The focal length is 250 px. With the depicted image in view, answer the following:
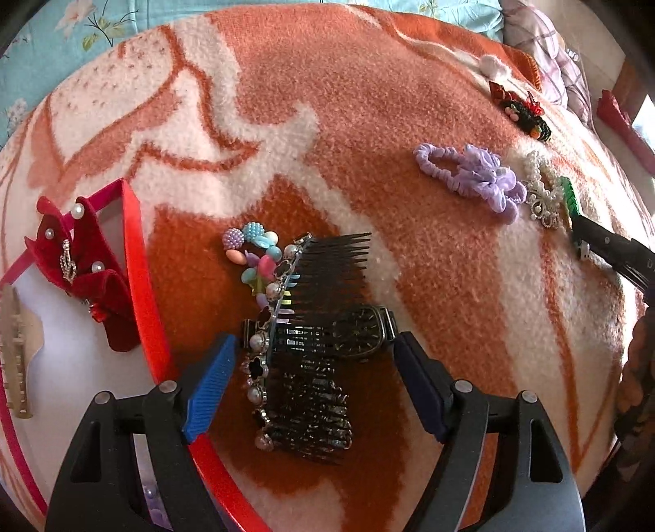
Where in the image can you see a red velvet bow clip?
[82,262]

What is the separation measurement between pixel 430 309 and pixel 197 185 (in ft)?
0.566

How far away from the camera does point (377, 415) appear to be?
0.366 ft

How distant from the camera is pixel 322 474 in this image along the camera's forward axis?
101mm

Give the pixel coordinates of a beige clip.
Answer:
(16,356)

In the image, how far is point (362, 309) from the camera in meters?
0.126

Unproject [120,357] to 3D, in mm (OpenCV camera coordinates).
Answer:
(-110, 50, 104)

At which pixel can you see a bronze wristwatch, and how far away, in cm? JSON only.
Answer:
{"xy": [360, 332], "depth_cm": 12.1}

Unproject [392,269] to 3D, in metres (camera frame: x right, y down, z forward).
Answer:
(0.043, 0.001, 0.137)

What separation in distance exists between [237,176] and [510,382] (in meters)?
0.221

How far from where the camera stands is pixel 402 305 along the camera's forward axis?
129 millimetres

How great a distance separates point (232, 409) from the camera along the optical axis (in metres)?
0.111

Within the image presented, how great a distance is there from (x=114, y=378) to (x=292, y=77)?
0.283 meters

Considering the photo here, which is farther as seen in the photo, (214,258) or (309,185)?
(309,185)

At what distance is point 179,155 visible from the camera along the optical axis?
0.167 m

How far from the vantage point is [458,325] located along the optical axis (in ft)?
0.388

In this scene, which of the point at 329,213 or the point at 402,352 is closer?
the point at 402,352

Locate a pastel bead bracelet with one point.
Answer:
(256,254)

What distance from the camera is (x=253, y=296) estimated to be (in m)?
0.137

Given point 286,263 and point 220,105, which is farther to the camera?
point 220,105

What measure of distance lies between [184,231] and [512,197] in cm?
22.6
